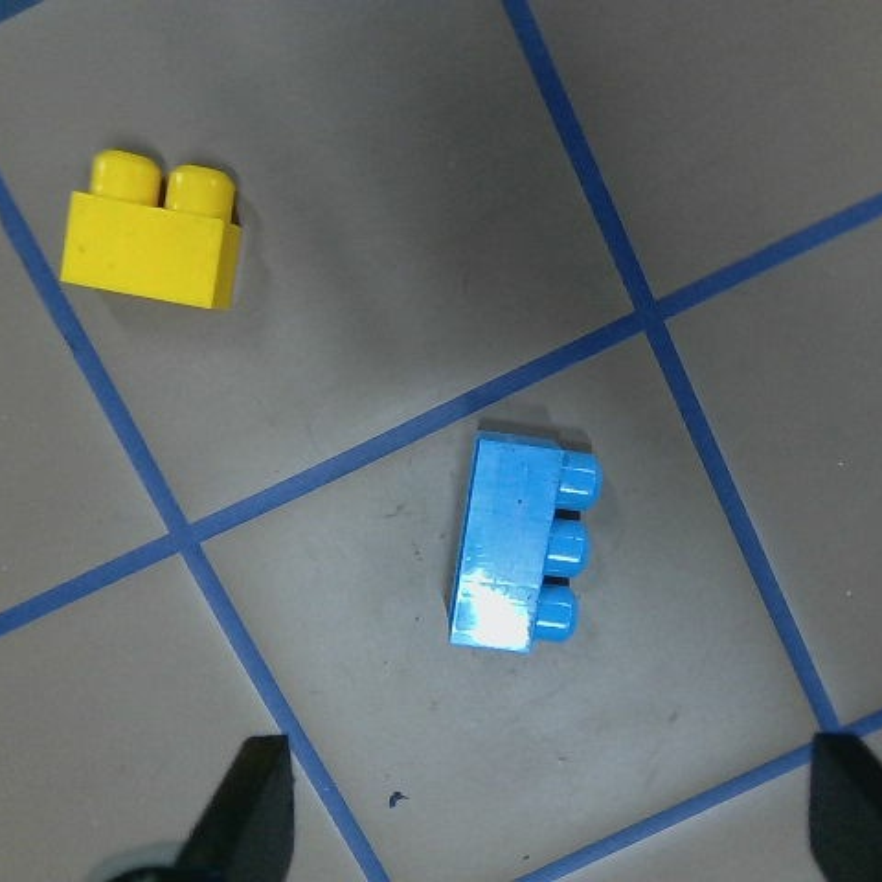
[INFO] the blue block seen at 524,478 forward distance from tips along the tool axis: 0.215 metres
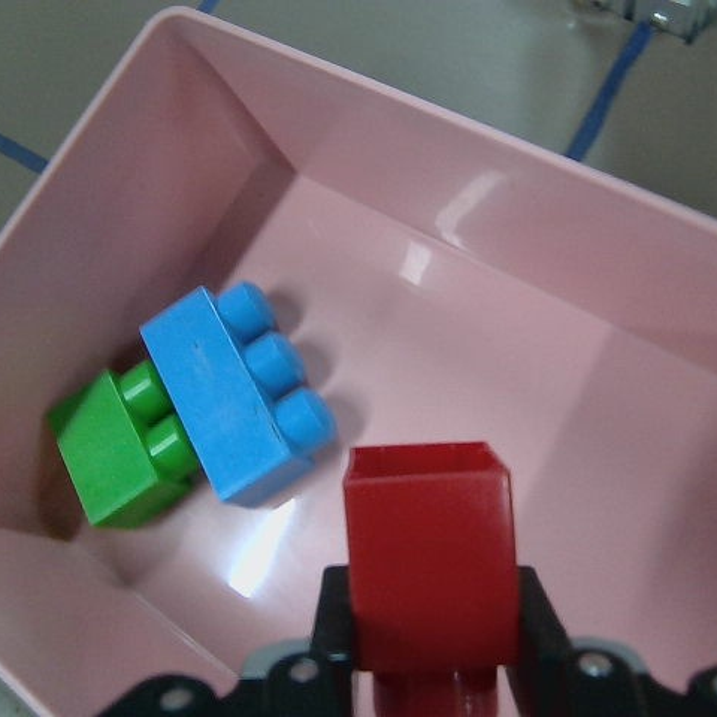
[INFO] the blue block seen at 230,372 forward distance from tips along the tool axis: 0.162 metres
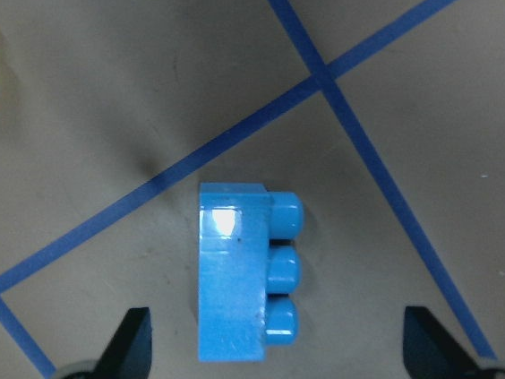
[INFO] the blue block seen at 248,276 forward distance from tips along the tool axis: 0.063 metres
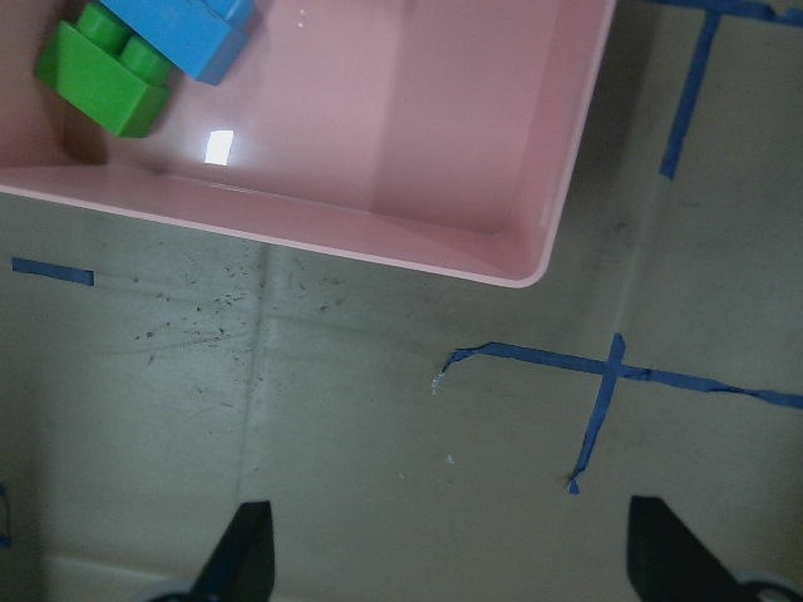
[INFO] the green block seen at 102,68 forward distance from tips along the tool axis: 0.203 metres
